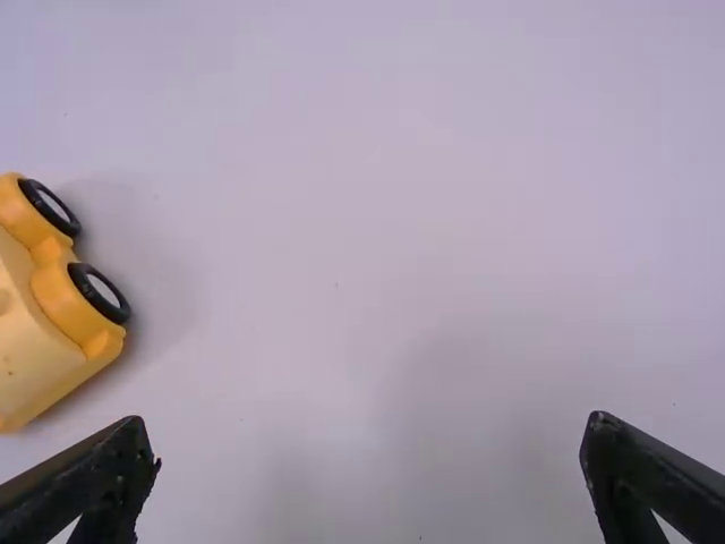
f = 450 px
Should you shift left or right to be lined up with the yellow build?
=> left
How far must I push the gripper forward so the fingertips line up with the yellow build? (Unit: cm) A rough figure will do. Spell it out.
=> five centimetres
